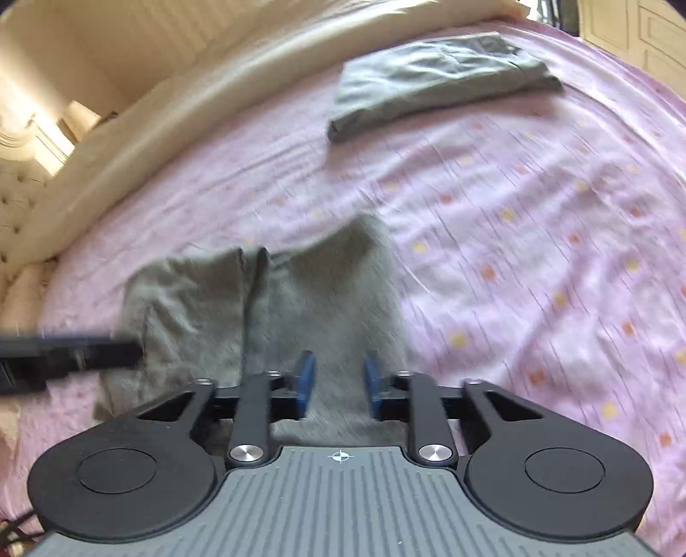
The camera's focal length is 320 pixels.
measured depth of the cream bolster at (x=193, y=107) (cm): 55.5
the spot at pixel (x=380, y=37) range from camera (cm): 48.1
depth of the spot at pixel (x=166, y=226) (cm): 42.8
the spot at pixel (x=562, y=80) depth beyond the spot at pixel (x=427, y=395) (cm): 19.0
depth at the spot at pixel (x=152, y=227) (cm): 45.4
